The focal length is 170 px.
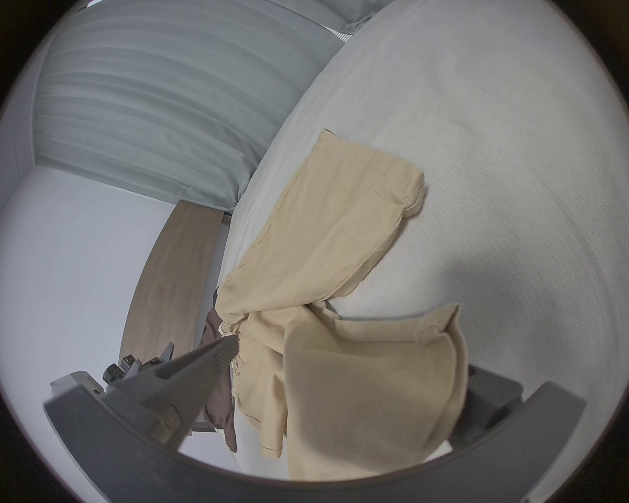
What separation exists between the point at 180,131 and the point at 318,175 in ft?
3.91

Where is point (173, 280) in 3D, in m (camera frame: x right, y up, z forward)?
(-0.823, -0.168, 0.812)

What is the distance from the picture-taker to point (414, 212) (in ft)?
0.32

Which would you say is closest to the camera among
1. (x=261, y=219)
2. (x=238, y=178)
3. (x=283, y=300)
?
(x=283, y=300)

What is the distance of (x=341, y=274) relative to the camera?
124 mm

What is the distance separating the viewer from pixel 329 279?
0.420 ft

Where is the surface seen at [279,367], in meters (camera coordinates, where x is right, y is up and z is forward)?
(-0.036, -0.121, 0.155)

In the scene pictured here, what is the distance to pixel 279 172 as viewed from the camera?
1.485ft

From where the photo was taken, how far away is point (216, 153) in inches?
37.05

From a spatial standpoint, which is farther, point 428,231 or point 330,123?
point 330,123

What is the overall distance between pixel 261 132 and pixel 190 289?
41.29 inches

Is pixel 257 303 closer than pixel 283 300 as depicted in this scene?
No

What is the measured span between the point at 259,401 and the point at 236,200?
52.69 inches

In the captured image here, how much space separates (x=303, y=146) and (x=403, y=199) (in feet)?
1.10

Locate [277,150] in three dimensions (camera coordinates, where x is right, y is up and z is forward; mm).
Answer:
(-145, 408, 614)

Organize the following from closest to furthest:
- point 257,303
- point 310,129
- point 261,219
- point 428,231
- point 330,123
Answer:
point 428,231 → point 257,303 → point 330,123 → point 310,129 → point 261,219

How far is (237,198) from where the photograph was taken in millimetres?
1244

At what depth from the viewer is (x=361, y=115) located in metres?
0.19

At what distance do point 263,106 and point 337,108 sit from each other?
845 millimetres

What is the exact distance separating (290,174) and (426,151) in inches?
12.03

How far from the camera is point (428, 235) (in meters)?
0.09

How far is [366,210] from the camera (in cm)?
11.2

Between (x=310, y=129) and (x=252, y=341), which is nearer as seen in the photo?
(x=252, y=341)
